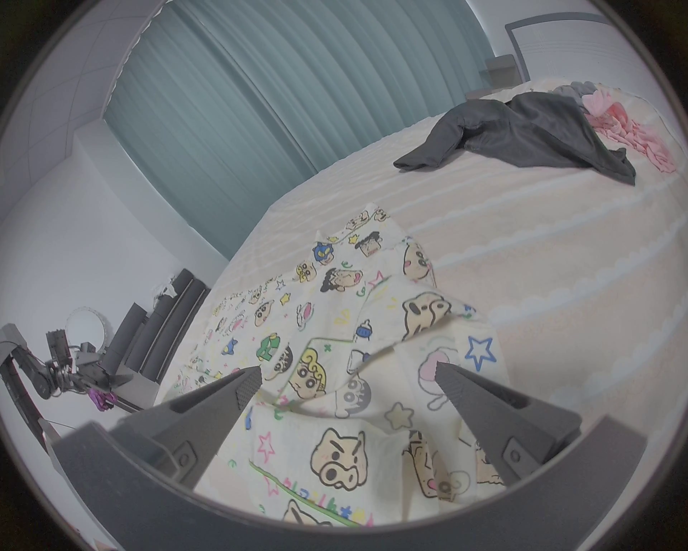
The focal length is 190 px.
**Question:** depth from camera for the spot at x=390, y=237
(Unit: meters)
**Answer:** 0.253

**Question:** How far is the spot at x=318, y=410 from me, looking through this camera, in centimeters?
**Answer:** 15.4

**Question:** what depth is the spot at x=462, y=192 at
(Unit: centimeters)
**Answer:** 24.7

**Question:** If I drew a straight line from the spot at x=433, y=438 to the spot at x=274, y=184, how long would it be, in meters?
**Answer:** 1.838

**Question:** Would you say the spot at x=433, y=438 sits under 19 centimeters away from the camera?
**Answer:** yep

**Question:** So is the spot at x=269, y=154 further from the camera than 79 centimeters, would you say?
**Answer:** yep

